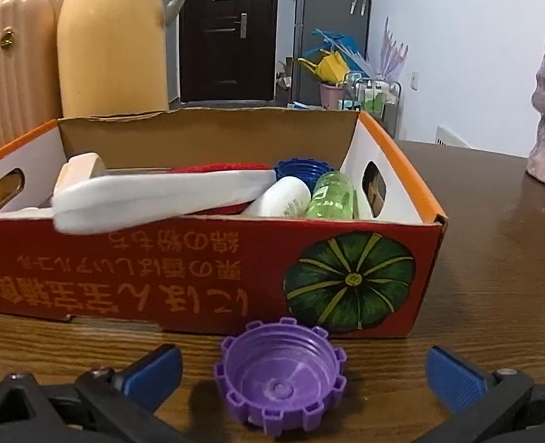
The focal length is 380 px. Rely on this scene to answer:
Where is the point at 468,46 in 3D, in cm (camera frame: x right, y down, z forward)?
(65.4, -62.4, 107.8)

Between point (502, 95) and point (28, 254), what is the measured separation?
44.83 inches

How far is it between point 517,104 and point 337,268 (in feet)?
3.20

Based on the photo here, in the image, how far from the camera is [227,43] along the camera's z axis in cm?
416.5

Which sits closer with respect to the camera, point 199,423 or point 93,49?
point 199,423

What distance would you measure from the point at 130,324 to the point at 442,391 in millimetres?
159

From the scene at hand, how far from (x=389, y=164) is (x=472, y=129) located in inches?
41.65

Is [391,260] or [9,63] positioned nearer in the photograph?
[391,260]

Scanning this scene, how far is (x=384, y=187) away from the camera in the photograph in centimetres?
24.0

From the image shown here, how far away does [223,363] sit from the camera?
14.6cm

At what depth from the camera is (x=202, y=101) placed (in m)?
4.51

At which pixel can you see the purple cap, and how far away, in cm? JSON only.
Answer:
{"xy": [280, 378], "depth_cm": 14.9}

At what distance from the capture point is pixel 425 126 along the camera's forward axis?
4.973 ft

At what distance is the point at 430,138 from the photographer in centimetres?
145.8

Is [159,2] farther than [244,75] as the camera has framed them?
No

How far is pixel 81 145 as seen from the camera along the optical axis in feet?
1.22

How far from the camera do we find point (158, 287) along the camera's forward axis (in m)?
0.17

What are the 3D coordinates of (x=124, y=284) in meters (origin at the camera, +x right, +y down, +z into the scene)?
(-0.071, 0.029, 0.170)
